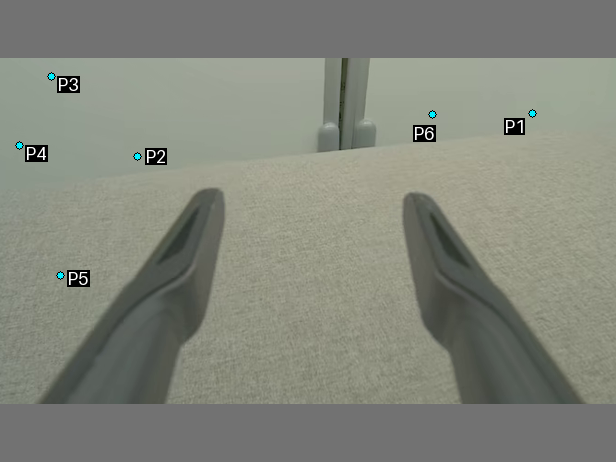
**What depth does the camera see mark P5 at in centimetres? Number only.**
27

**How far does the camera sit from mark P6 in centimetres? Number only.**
85

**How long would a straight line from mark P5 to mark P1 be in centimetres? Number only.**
92

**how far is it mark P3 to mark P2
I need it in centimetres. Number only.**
17

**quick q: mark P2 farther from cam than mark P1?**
Nope

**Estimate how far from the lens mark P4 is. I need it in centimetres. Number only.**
68

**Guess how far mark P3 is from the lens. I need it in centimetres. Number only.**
63

